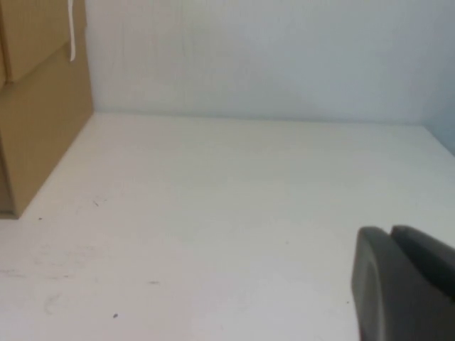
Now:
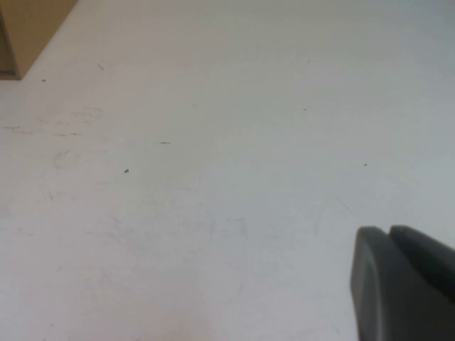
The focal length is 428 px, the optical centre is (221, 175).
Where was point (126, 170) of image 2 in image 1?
[115, 315]
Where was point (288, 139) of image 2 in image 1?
[272, 274]
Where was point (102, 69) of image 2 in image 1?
[97, 205]
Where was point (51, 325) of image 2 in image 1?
out of view
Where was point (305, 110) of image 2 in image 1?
[287, 243]
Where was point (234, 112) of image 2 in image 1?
[221, 246]
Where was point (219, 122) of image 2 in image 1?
[206, 257]
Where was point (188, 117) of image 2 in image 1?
[177, 253]
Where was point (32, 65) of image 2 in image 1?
[30, 203]
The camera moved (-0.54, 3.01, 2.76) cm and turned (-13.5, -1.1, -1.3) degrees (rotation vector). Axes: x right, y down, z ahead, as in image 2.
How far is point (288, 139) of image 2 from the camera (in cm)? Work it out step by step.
In image 1: (272, 274)
Lens distortion: small
Without the rotation = (272, 274) rotated by (13.5, 1.1, 1.3) degrees = (278, 173)
Shift in y = 173 - 139 = 34 px
Pixels from centre = 173 - 175 = -2 px
Depth = (focal length × move down - pixels from centre × move ahead) / shift = (428 × 3.01 - (-2) × 2.76) / 34 = (1288.28 - (-5.52)) / 34 = 1293.8 / 34 = 38.1 cm
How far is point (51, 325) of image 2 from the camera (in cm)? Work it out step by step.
In image 1: out of view, so can't triangulate
Depth ≈ 24.6 cm
